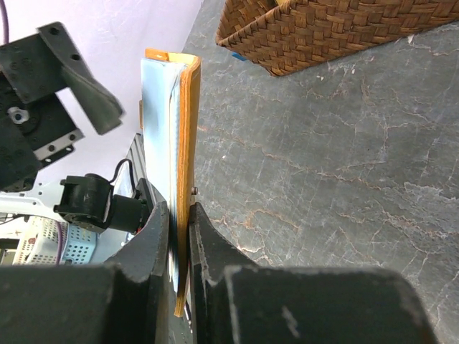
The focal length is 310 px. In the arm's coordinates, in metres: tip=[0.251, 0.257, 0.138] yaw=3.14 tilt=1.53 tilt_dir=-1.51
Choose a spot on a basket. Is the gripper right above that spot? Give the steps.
Basket: pixel (290, 36)
Where the gripper would land: (354, 255)
Error right in the image ~ 0.035 m (measured parallel to the ground, though from here the point appears left of the landing spot)
Error up in the image ~ 0.163 m
Image right, in the arm's axes = (cos(yaw), sin(yaw)) = (cos(3.14), sin(3.14)) = (-1.000, 0.002)
Image up, in the arm's axes = (-sin(yaw), cos(yaw)) = (-0.002, -1.000)
Move = error right * image right + error up * image up = 0.035 * (-1.000, 0.002) + 0.163 * (-0.002, -1.000) = (-0.035, -0.163) m
Target = tip + move = (0.251, 0.257) + (-0.035, -0.163) = (0.216, 0.094) m
Distance to move = sqrt((-0.035)**2 + (-0.163)**2) = 0.167 m
Lined up (within 0.02 m)? 0.167 >= 0.02, so no
